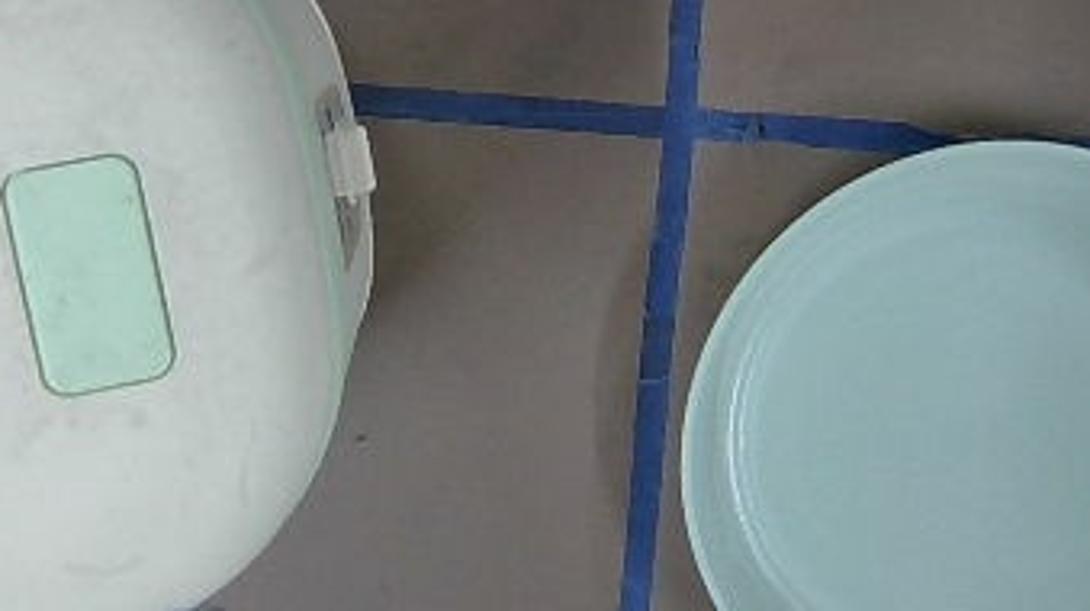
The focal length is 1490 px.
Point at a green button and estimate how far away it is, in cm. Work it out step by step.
Location: (78, 210)
Edges: (65, 165), (114, 388)
Size in pixels = √((114 − 65)² + (388 − 165)²) = 228 px
Actual size ≈ 4.5 cm
Distance from the camera = focal length × actual size / size in pixels = 1490 × 4.5 / 228 = 29.4 cm
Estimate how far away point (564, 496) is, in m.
0.488
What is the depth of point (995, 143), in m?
0.463
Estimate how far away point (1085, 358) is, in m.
0.484
